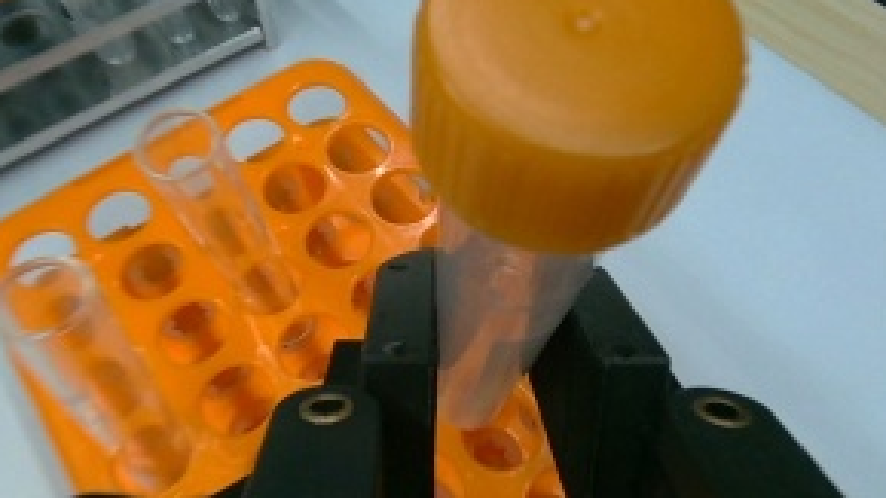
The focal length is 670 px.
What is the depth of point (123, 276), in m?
0.178
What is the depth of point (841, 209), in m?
0.245
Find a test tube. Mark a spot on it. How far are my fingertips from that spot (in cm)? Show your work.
Where the fingertips would meet: at (470, 292), depth ≈ 11.2 cm
Test tube: at (582, 50), depth ≈ 4.4 cm
Forward = object depth − fingertip depth = 4.4 − 11.2 = -6.8 cm
Right of the fingertips ≈ 0.2 cm
Down from the fingertips ≈ -2.0 cm
Total distance = √(forward² + right² + down²) = √((-6.8)² + 0.2² + (-2.0)²) = 7.1 cm
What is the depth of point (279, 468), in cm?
6.1
